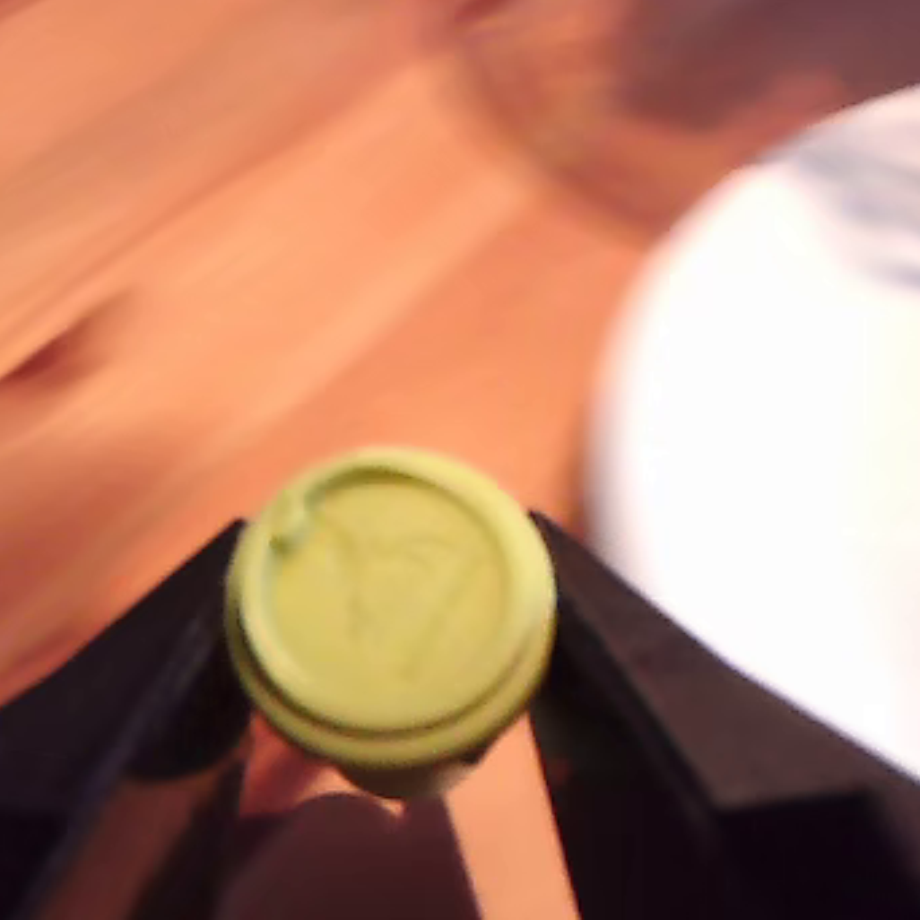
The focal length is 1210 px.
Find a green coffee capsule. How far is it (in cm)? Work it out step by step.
Position in the image: (391, 603)
Edges: (275, 729), (509, 495)
Size in pixels = √((509 − 275)² + (729 − 495)²) = 331 px
True size ≈ 3.0 cm
Distance = focal length × true size ÷ size in pixels = 1210 × 3.0 ÷ 331 = 11.0 cm
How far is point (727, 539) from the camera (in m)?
0.16
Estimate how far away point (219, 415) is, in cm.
20.9
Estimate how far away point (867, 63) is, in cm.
26.2
